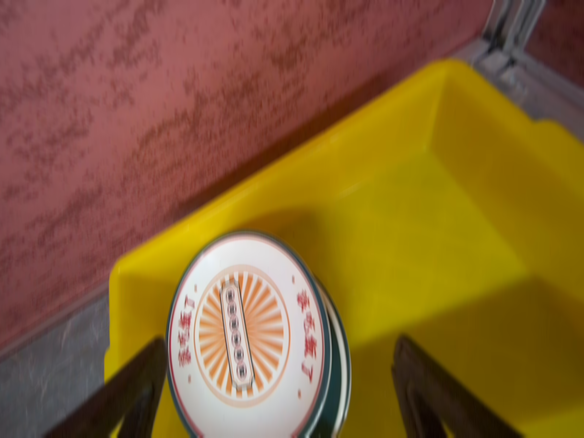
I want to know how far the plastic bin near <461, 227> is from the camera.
~0.237 m.
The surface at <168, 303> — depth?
~0.283 m.
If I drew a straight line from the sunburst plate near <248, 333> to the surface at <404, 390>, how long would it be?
~0.163 m.
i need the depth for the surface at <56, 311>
~0.408 m.
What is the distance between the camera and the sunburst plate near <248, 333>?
~0.226 m.
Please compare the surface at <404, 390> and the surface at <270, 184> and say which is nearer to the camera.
The surface at <404, 390>.
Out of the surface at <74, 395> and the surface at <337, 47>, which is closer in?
The surface at <337, 47>.
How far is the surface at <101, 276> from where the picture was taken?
~0.393 m.
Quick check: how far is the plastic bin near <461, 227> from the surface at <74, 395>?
~0.533 m.
